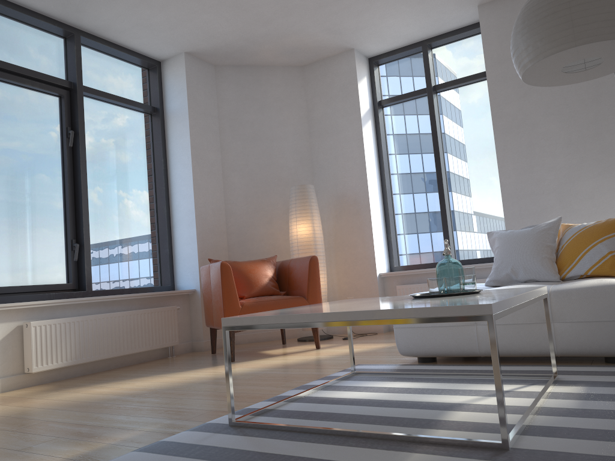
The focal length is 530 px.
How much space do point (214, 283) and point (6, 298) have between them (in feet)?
4.97

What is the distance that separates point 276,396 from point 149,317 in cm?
234

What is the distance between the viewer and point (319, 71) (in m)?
5.89

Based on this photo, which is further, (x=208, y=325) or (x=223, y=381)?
(x=208, y=325)

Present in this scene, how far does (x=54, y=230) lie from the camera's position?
14.6ft

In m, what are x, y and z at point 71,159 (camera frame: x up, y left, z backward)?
(0.61, 2.05, -4.63)

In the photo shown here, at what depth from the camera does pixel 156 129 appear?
550 cm

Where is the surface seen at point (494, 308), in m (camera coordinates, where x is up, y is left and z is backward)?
(-0.24, -0.58, -1.64)

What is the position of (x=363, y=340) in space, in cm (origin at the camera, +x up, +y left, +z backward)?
(-100, -51, -484)

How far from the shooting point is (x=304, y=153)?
5892 millimetres

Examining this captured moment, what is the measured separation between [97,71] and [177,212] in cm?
152

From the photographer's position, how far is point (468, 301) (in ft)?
6.01

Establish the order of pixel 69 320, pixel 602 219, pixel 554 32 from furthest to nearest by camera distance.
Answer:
pixel 602 219 → pixel 69 320 → pixel 554 32

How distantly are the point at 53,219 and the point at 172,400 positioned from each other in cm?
236

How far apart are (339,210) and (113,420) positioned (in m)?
3.61

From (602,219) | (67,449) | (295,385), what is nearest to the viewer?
(67,449)

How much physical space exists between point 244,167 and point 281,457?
4.30 metres

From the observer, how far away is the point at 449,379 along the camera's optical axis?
2.69 m

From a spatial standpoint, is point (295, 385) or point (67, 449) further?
point (295, 385)

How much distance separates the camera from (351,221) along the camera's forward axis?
561cm

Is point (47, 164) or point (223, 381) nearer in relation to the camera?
point (223, 381)

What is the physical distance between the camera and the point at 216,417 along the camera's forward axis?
93.3 inches

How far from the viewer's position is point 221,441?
76.2 inches
